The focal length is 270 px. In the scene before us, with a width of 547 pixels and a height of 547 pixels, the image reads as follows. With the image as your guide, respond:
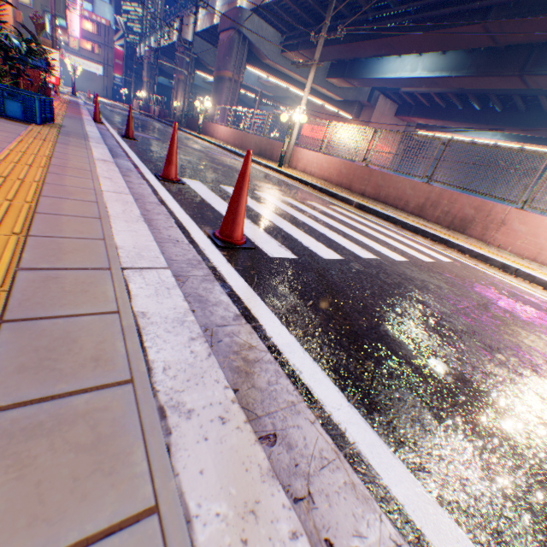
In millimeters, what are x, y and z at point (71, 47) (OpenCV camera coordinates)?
(-31410, -35129, 42500)

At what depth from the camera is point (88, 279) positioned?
46.4 inches

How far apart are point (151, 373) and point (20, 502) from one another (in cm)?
37

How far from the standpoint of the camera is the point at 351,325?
6.21 ft

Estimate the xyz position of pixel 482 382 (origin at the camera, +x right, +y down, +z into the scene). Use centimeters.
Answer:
(131, 68, 171)

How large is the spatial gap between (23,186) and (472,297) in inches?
175

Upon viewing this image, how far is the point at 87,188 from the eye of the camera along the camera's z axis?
225 cm

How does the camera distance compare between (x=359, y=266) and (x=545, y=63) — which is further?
(x=545, y=63)

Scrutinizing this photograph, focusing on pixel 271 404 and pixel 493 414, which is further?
pixel 493 414

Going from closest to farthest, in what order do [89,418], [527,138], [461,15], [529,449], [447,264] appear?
[89,418], [529,449], [447,264], [461,15], [527,138]

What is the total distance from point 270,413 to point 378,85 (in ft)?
97.0

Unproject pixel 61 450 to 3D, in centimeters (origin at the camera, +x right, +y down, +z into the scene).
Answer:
(-47, 39, 61)

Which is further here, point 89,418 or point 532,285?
point 532,285

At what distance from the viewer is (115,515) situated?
536 mm

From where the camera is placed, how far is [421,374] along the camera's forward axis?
1.60 metres

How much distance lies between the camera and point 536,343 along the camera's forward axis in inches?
101

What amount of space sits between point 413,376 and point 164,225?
2.31 metres

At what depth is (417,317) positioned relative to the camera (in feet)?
7.61

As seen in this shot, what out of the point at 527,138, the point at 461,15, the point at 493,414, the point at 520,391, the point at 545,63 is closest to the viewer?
the point at 493,414

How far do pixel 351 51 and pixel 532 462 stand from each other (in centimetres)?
2388

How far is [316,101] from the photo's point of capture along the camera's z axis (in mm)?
29594

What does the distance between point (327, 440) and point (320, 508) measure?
0.78ft

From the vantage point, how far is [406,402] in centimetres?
136
